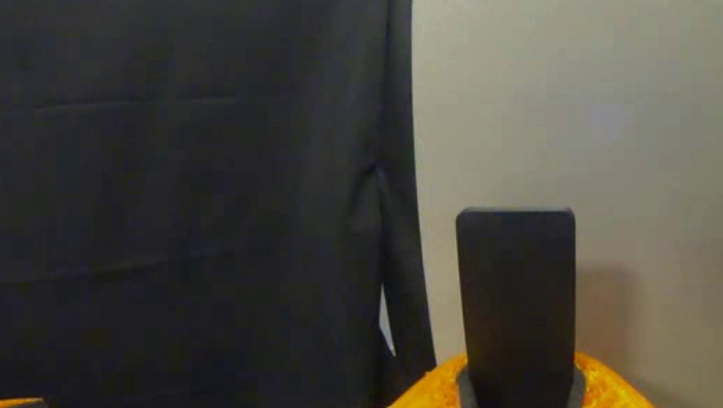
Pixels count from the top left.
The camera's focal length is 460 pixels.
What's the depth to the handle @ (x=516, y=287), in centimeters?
11.0 cm

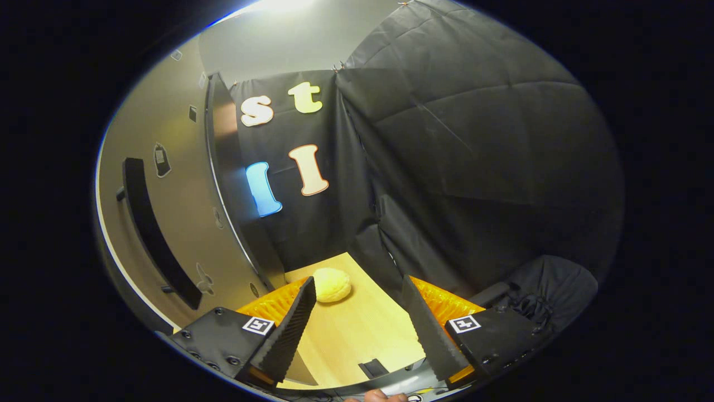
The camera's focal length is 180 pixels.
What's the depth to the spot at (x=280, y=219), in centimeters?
88.8 cm

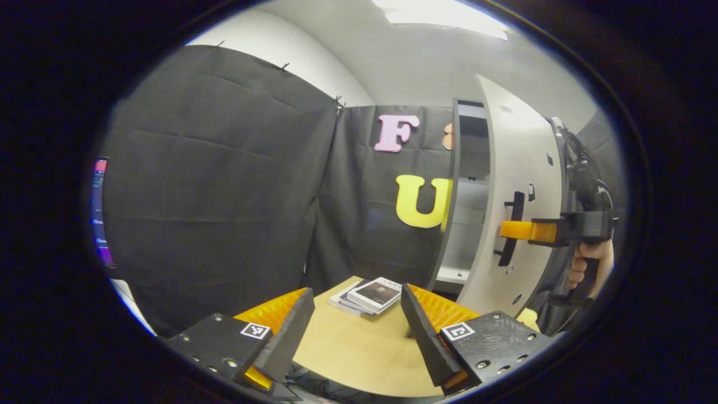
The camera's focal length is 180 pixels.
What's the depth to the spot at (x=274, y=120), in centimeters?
93.9 cm

